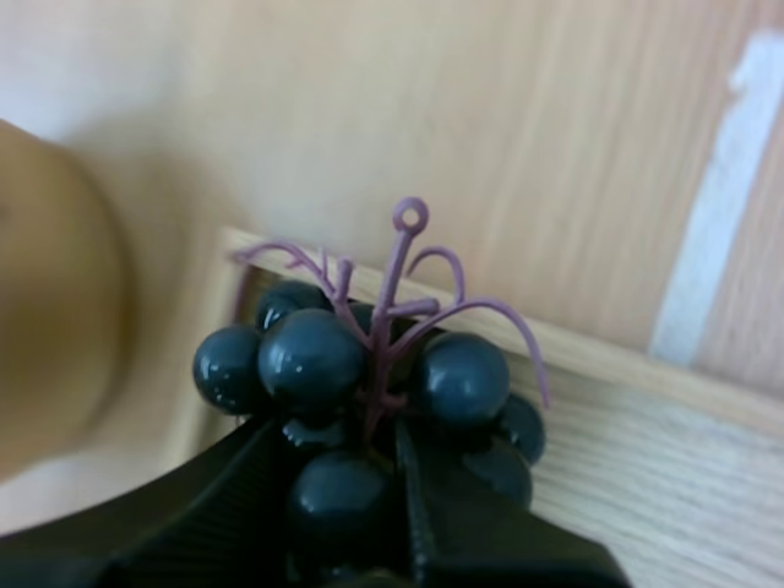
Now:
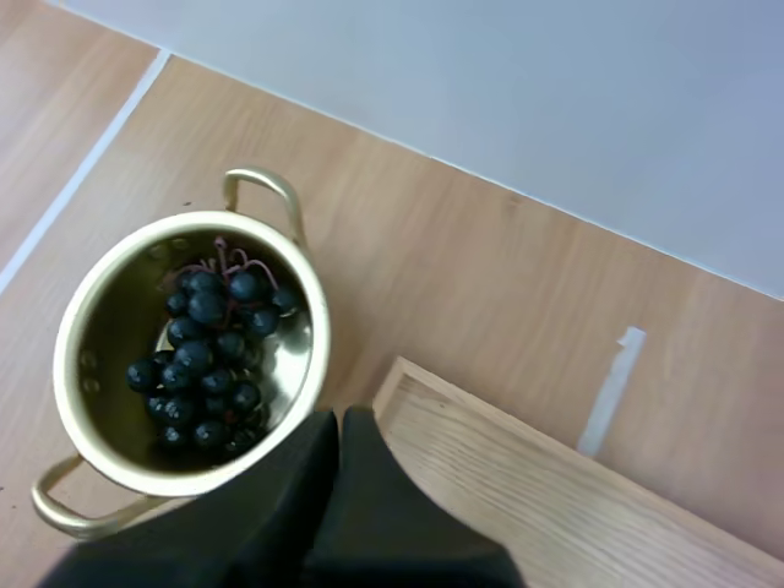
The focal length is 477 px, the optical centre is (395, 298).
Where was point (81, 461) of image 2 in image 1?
out of view
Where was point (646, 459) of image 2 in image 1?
out of view
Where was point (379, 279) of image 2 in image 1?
[202, 89]
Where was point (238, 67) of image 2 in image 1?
out of view
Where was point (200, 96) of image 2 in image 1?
out of view
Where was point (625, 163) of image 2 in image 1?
out of view
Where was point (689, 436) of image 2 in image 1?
out of view
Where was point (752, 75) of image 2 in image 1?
out of view
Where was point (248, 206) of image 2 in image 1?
out of view
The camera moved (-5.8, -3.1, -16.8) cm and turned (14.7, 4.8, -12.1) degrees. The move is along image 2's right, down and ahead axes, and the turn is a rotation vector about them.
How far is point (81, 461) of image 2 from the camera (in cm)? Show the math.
Same point in image 1: out of view, so can't triangulate
Estimated depth ≈ 32.9 cm
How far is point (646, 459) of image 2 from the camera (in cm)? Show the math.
Same point in image 1: out of view, so can't triangulate
Estimated depth ≈ 29.0 cm
